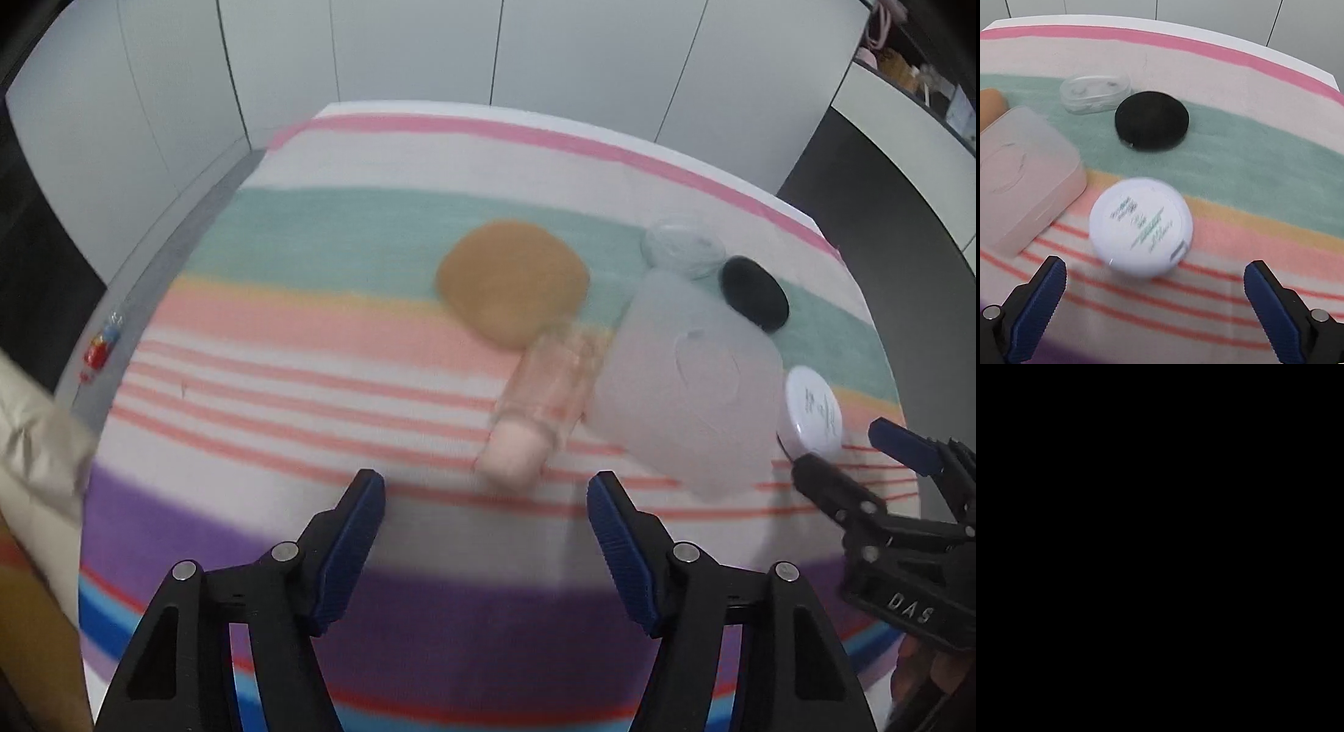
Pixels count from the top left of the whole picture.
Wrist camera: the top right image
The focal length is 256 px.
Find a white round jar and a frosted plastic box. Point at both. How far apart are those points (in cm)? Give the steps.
White round jar: pixel (1143, 225), depth: about 13.2 cm
Frosted plastic box: pixel (1014, 175), depth: about 13.4 cm
Offset across the image: about 8.1 cm
Depth offset = 13.4 - 13.2 = 0.2 cm
Distance = sqrt(offset across the image^2 + depth offset^2) = sqrt(8.1^2 + 0.2^2) = 8.1 cm
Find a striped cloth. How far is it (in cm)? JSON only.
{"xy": [1255, 179], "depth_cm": 16.8}
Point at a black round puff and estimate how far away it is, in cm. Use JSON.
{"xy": [1151, 121], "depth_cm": 17.6}
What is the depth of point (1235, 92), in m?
0.21
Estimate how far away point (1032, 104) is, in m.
0.20
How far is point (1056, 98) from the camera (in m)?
0.20
